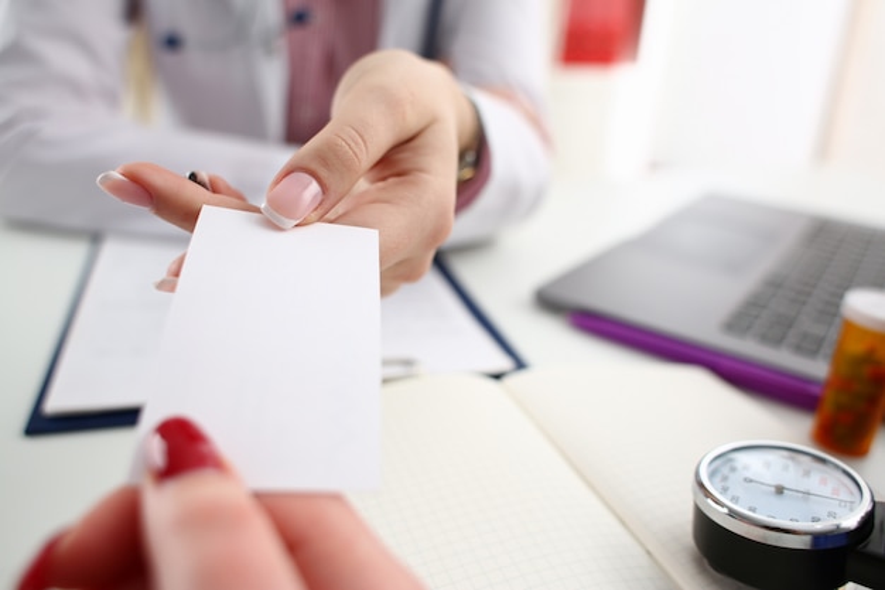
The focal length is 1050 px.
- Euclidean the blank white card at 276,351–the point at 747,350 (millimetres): 344
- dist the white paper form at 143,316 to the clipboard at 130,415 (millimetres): 47
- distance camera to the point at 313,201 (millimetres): 379
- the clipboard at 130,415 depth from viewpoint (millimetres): 487
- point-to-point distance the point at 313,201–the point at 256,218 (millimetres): 22
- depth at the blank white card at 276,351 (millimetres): 334
